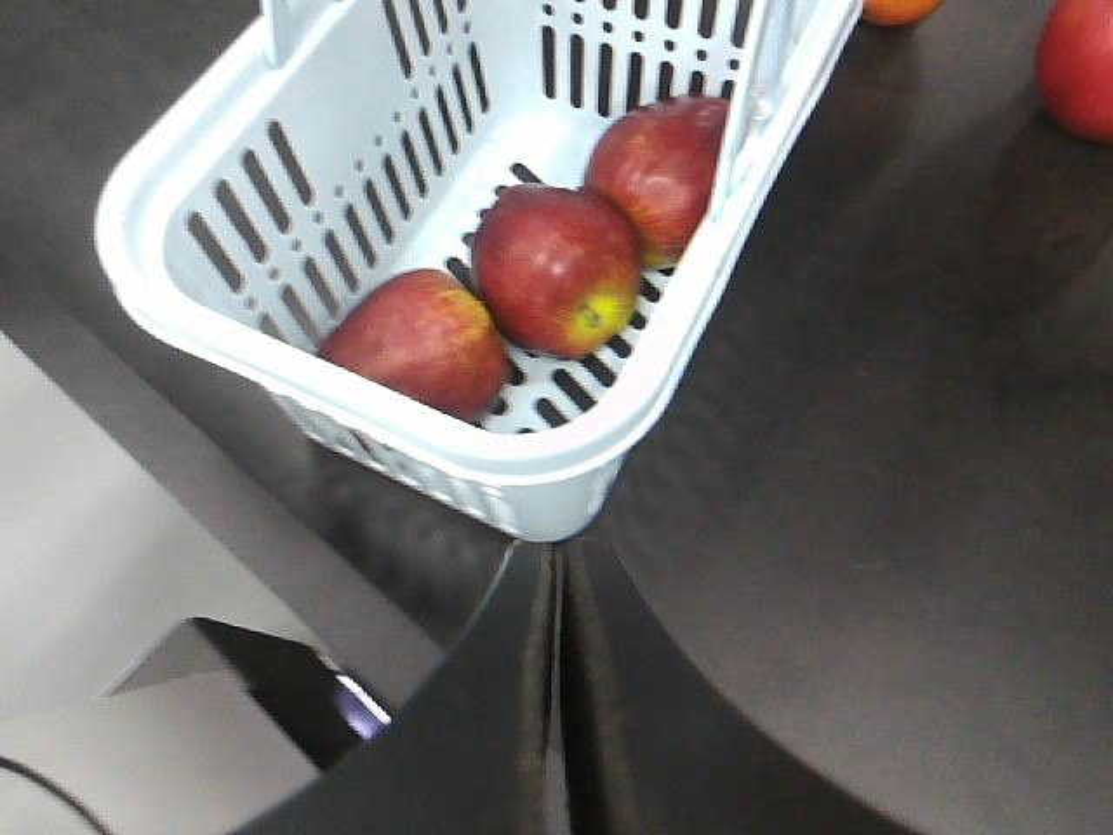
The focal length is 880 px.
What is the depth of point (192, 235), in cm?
30.3
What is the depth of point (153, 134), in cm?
29.2
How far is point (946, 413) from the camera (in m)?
0.38
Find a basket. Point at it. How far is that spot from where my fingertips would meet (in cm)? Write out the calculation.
Where the fingertips would meet: at (556, 615), depth ≈ 12.0 cm
Basket: at (176, 261), depth ≈ 29.1 cm
Forward = object depth − fingertip depth = 29.1 − 12.0 = 17.1 cm
Right of the fingertips ≈ -12.5 cm
Down from the fingertips ≈ -7.4 cm
Distance = √(forward² + right² + down²) = √(17.1² + (-12.5)² + (-7.4)²) = 22.4 cm
